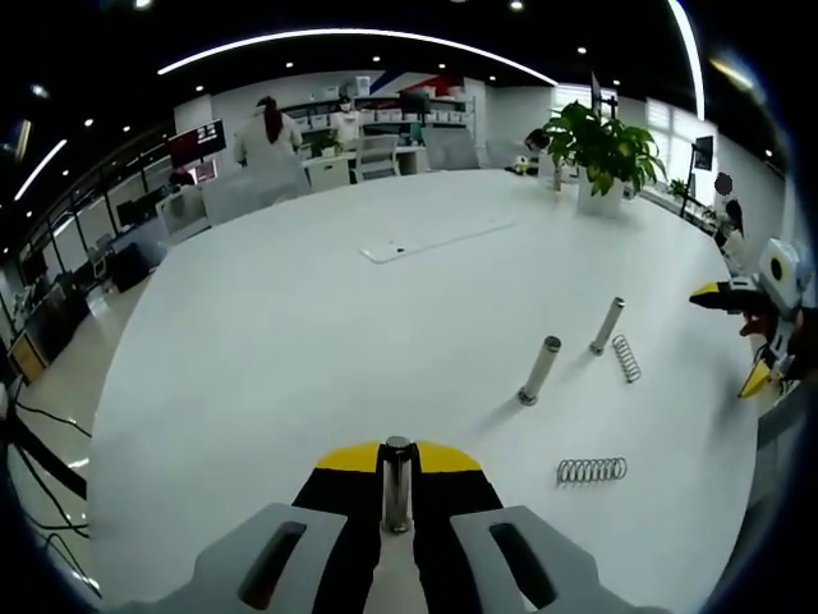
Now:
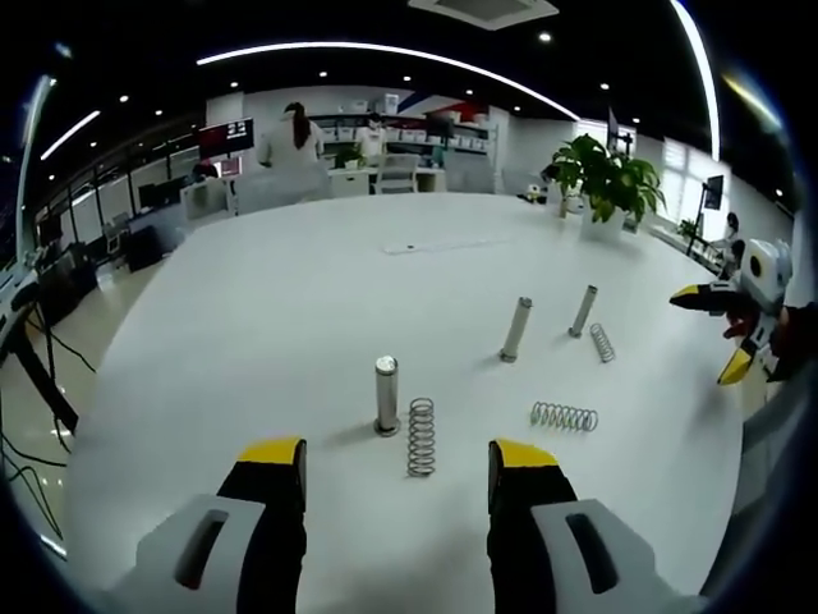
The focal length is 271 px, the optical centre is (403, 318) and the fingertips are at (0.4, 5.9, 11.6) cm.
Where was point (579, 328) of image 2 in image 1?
[602, 344]
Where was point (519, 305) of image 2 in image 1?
[544, 347]
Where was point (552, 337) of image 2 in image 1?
[573, 359]
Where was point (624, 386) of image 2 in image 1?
[650, 414]
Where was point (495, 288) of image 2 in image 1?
[498, 291]
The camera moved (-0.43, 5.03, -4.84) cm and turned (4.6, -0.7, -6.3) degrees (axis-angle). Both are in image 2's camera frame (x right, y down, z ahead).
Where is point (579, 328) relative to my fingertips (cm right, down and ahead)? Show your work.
Match in image 1: (602, 344)
Lens distortion: too large to triangulate
Depth by eye ~ 24.5 cm
Right of the camera ~ 18.9 cm
Down from the camera ~ 1.0 cm
From the fingertips = (right, down, depth) - fingertips = (18.9, 1.0, 24.5) - (0.4, 5.9, 11.6) = (18.5, -4.9, 12.9) cm
Would the fingertips close on that exact spot? no
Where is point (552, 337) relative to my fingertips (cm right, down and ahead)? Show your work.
Match in image 1: (573, 359)
Lens distortion: too large to triangulate
Depth by eye ~ 25.0 cm
Right of the camera ~ 15.5 cm
Down from the camera ~ 1.9 cm
From the fingertips = (right, down, depth) - fingertips = (15.5, 1.9, 25.0) - (0.4, 5.9, 11.6) = (15.1, -4.0, 13.4) cm
Would the fingertips close on that exact spot? no
